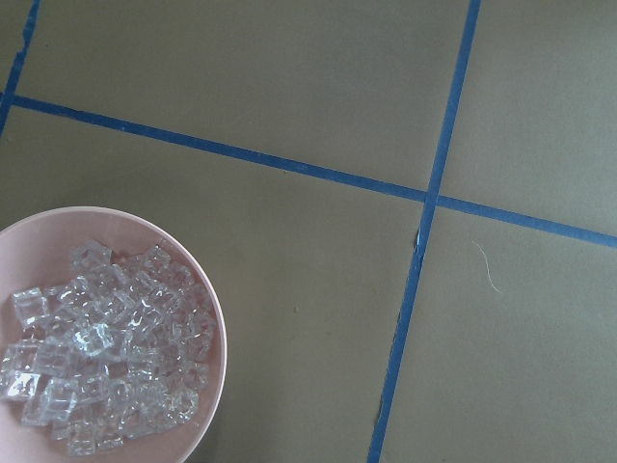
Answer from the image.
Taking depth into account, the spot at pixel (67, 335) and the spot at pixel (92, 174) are 5.8in apart.
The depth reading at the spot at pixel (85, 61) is 16.5in.
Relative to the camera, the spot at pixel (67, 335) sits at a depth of 13.9in.
